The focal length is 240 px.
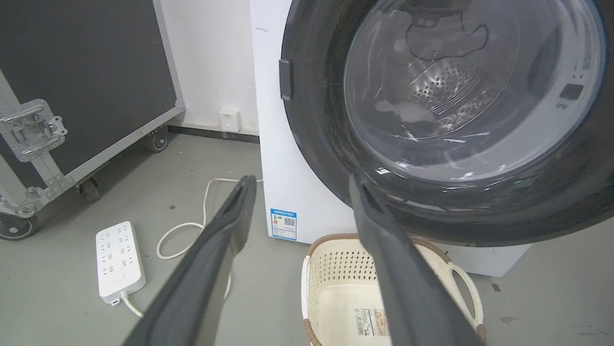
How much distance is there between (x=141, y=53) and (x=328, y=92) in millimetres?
859

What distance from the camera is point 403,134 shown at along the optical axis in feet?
1.469

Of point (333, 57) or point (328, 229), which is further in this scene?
point (328, 229)

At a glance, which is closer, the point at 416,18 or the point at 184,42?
the point at 416,18

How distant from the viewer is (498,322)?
51.1 cm

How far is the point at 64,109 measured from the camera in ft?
2.053

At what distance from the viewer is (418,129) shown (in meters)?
0.439

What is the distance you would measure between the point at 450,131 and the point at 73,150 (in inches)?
38.71

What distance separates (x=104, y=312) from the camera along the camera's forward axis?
0.520 m

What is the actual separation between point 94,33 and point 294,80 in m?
0.737

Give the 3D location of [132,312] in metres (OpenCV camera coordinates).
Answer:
(-0.397, 0.333, 0.522)

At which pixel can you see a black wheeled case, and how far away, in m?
(86, 72), 0.670 m

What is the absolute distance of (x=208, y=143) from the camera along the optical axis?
3.857ft

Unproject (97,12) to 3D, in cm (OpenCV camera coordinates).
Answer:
(-62.7, -47.2, 67.1)

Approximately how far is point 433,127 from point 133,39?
101.0 centimetres

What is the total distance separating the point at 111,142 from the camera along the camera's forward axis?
0.792m

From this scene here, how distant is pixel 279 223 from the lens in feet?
2.047

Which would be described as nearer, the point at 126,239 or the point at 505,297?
the point at 505,297
